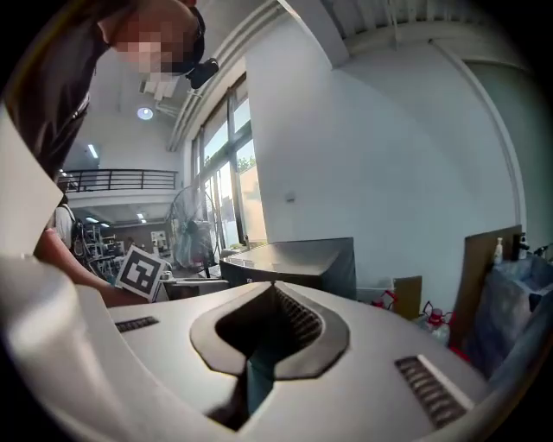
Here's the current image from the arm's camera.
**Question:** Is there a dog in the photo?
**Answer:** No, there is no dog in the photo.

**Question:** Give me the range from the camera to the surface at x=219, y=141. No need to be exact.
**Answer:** 2.76 m

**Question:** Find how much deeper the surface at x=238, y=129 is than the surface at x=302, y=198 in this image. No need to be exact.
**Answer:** 1.11 m

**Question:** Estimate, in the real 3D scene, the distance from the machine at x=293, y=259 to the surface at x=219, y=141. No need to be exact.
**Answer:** 3.41 m

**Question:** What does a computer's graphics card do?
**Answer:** A graphics card processes images and video so they can be shown on a display.

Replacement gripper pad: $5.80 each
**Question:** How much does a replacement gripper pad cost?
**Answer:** A replacement gripper pad costs $5.80.

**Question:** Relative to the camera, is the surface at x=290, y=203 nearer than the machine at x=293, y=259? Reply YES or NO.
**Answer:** NO

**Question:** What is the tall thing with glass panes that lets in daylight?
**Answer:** It is a window.

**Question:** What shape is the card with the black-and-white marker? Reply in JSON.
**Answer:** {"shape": "square"}

